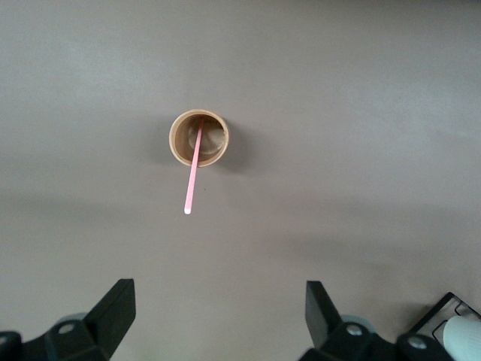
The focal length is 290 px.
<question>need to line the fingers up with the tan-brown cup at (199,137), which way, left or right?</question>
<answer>Pretty sure it's left.</answer>
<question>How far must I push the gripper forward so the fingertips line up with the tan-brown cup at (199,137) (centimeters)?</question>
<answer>Looks like 30.5 cm.</answer>
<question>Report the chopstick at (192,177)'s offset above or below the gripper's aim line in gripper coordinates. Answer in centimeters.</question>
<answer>It's 4.0 cm up.</answer>
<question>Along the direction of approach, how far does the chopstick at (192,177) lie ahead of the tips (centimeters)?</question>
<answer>Roughly 22.1 cm.</answer>
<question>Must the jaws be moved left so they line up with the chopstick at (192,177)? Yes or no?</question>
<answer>Yes</answer>
